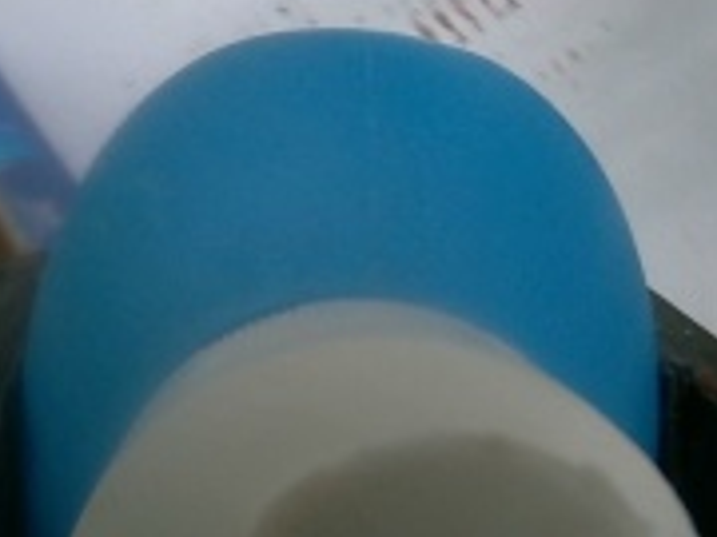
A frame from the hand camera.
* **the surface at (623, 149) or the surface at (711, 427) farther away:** the surface at (623, 149)
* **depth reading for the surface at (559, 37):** 487 millimetres
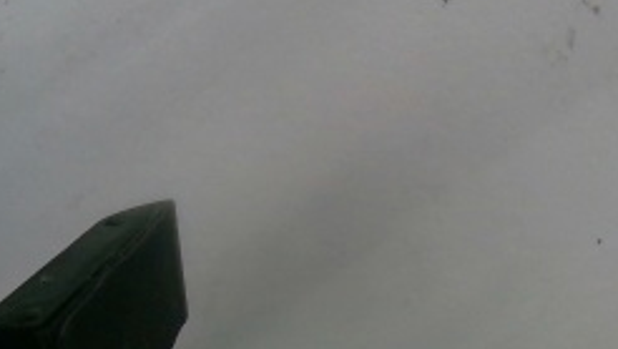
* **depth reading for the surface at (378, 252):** 178 millimetres
